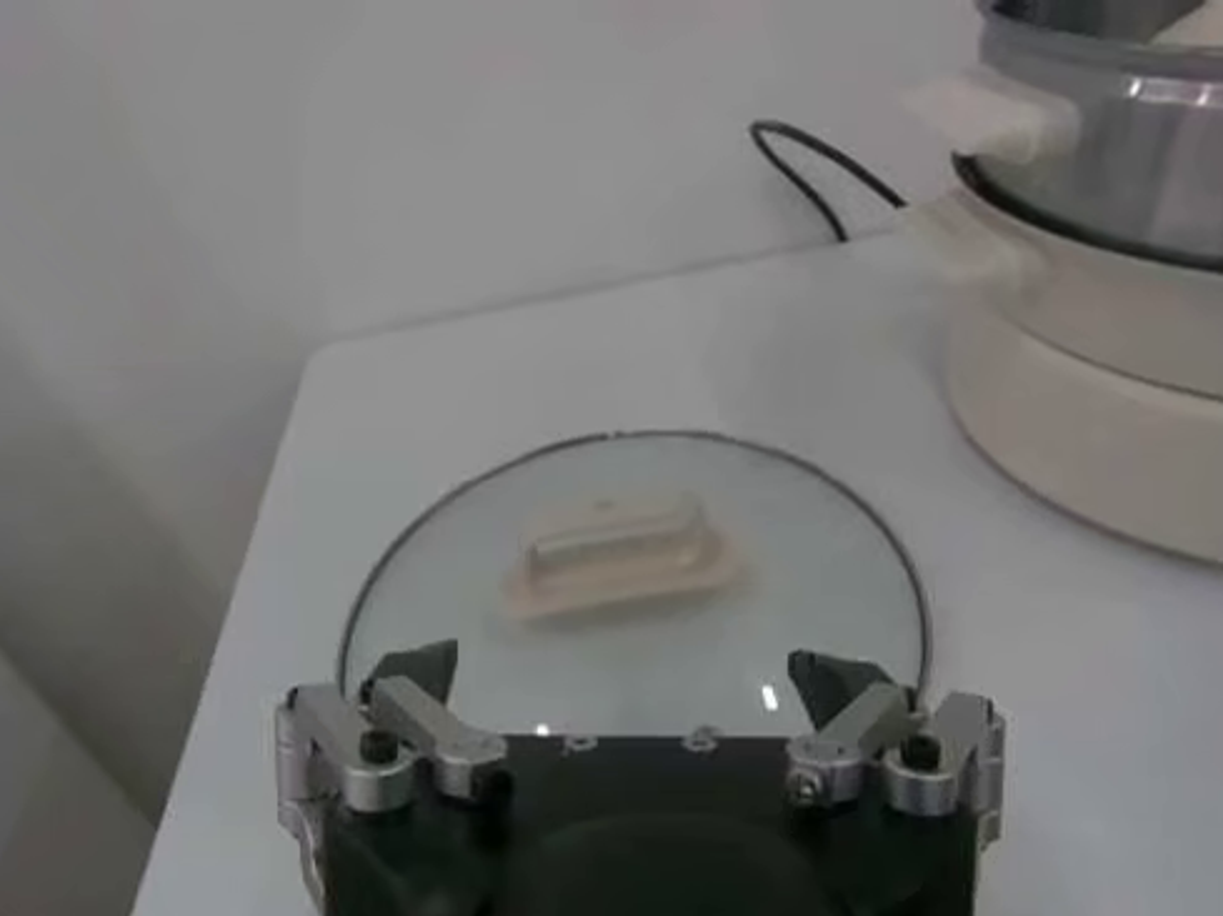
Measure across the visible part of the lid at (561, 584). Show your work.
True size ≈ 28.4 cm
Edges: (366, 584), (919, 584)
Apparent size = 919 - 366 = 553 px
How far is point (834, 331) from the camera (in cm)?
58.4
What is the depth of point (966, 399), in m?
0.46
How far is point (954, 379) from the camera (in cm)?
47.9
